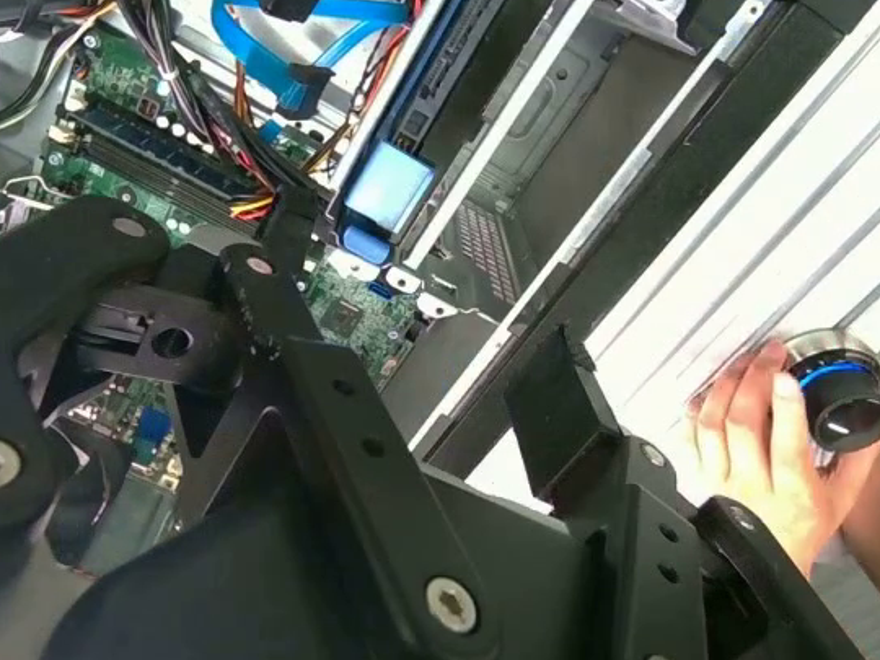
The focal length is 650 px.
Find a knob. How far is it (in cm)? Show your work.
Location: (836, 369)
Edges: (821, 329), (863, 447)
Apparent size = √((863 − 821)² + (447 − 329)²) = 125 px
Actual size ≈ 7.6 cm
Distance from the camera = focal length × actual size / apparent size = 650 × 7.6 / 125 = 39.5 cm
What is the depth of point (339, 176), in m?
0.232
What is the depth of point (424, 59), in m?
0.210
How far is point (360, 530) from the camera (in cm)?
6.6
